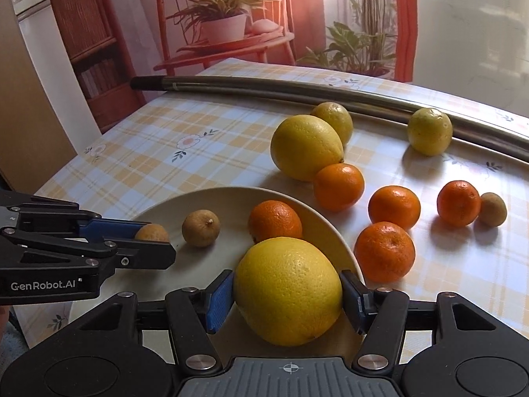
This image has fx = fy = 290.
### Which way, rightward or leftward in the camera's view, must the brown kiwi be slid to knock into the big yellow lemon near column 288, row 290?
Rightward.

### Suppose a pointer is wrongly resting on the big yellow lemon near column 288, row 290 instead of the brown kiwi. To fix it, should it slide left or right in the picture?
Left.

